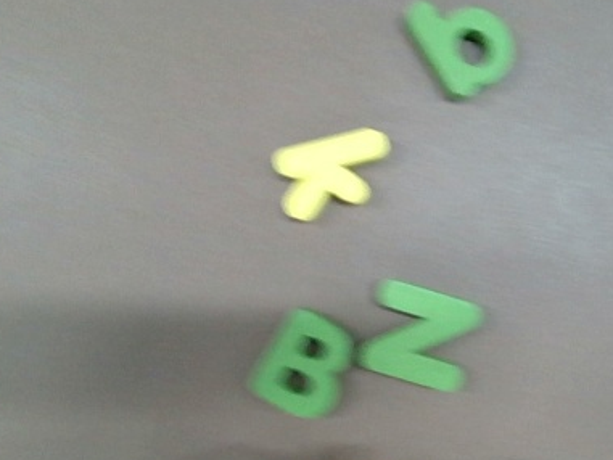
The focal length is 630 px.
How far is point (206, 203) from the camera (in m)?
0.198
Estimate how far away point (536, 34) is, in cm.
19.7
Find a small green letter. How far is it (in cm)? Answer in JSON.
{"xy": [440, 34], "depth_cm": 19.0}
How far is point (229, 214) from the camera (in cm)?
19.8
